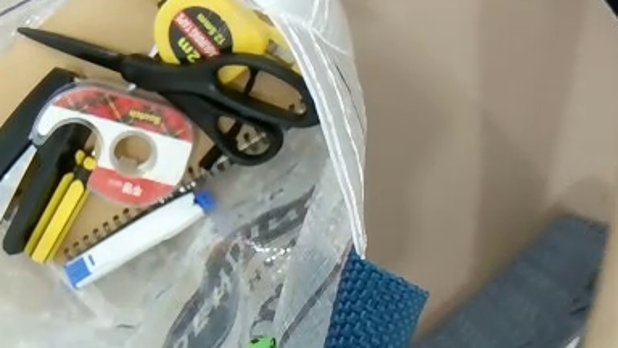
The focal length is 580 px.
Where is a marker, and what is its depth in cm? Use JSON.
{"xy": [163, 224], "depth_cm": 33.7}
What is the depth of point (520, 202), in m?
0.36
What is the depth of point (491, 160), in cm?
35.5
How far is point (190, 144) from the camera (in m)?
0.32
